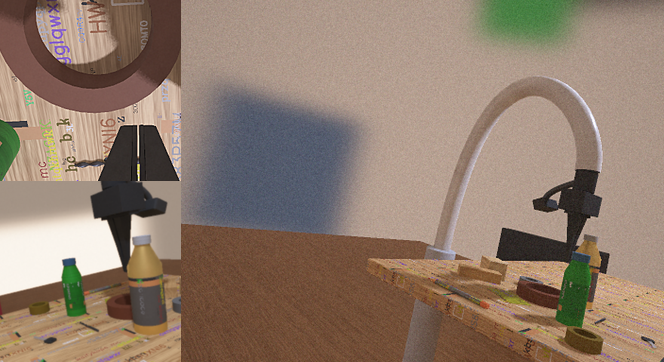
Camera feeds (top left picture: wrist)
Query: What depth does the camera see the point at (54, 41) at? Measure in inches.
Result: Around 8.0 inches.
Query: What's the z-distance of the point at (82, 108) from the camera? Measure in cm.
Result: Close to 19.4 centimetres.
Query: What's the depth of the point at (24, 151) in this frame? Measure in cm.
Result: I'd estimate 24.6 centimetres.
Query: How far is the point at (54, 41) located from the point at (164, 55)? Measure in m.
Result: Somewhere around 0.076 metres.
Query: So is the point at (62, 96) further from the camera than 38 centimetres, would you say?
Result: No.
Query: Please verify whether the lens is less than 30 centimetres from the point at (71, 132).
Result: Yes.
